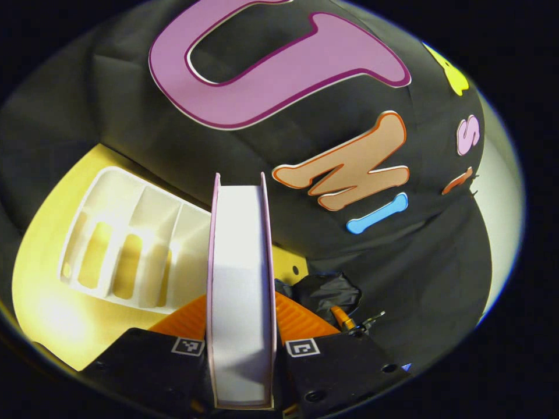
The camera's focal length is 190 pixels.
- Tell me how far into the scene the thick book seen at (240, 262) sits, measured from the camera. Roughly is fine. Reply in plain English.
- The camera is 0.10 m from the thick book seen at (240, 262).
- Checking: how far is the schoolbag seen at (326, 291) from my camera right now? Roughly is fine. Reply in plain English.
- Roughly 0.57 m from the viewpoint.
- is point (360, 276) behind the white bookshelf seen at (128, 250) depth-wise
(Y/N)
- Y
- Point (404, 195) vs point (346, 239): is the first one nearer the camera? (Y/N)
- Y
